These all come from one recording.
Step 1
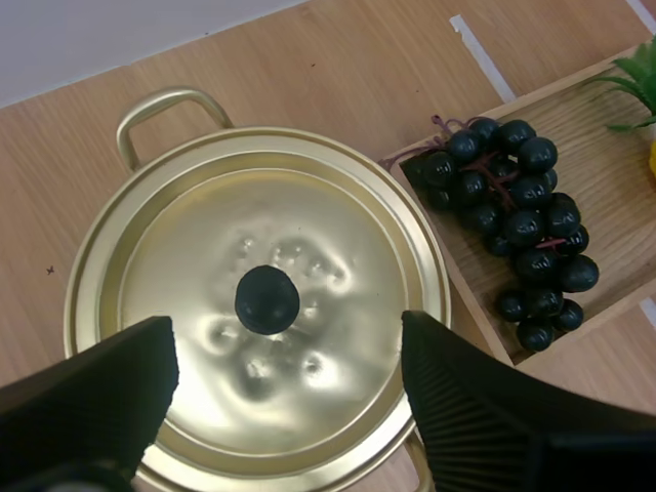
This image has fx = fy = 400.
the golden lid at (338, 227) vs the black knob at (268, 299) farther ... The golden lid
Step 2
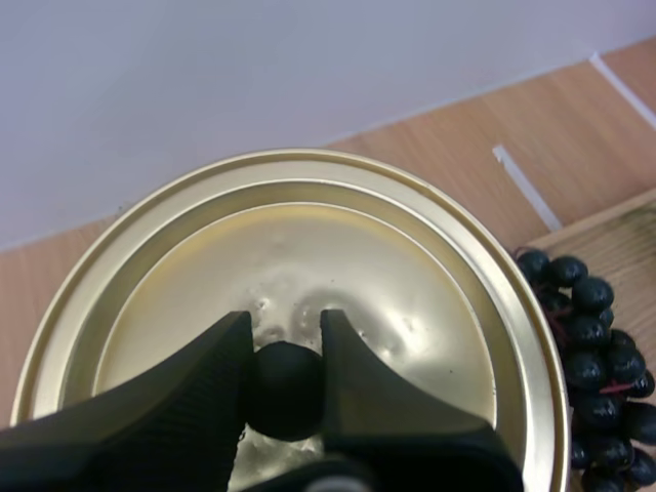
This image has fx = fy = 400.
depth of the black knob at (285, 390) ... 11 cm
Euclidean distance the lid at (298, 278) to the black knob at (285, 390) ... 5 cm
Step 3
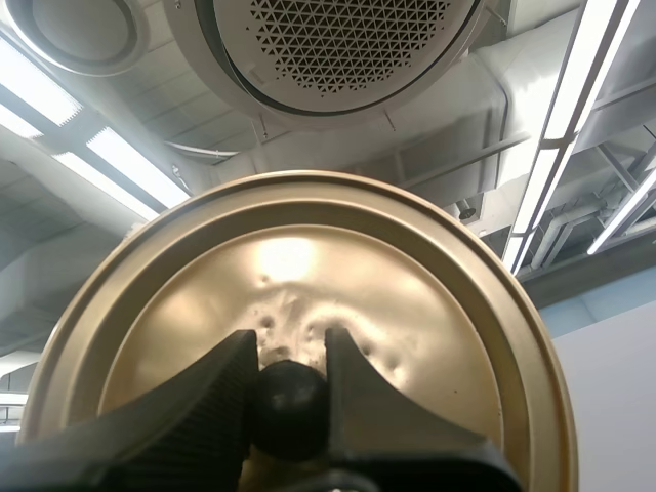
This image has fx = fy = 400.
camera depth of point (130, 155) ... 140 cm
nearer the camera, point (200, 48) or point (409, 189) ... Point (200, 48)
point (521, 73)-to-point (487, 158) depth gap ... 33 cm
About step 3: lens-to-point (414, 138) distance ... 198 cm
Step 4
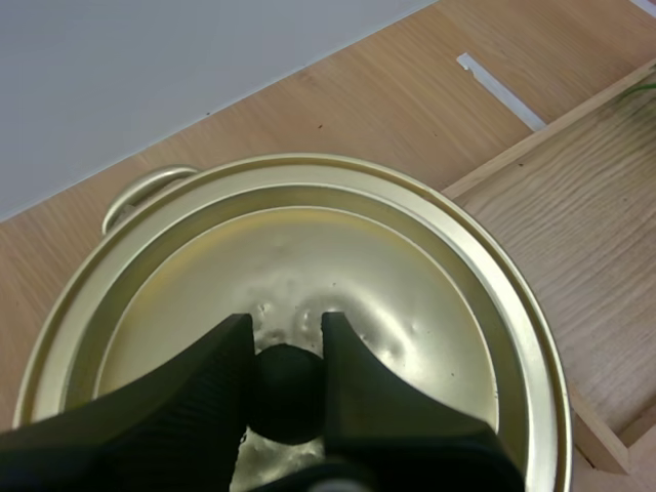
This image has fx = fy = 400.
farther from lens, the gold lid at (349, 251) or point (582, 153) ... Point (582, 153)
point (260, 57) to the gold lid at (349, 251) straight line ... 19 cm
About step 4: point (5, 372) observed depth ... 22 cm
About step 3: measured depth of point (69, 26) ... 108 cm
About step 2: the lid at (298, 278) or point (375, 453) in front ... Point (375, 453)
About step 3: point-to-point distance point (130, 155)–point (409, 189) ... 147 cm
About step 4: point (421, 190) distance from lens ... 15 cm
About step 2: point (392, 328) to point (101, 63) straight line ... 19 cm
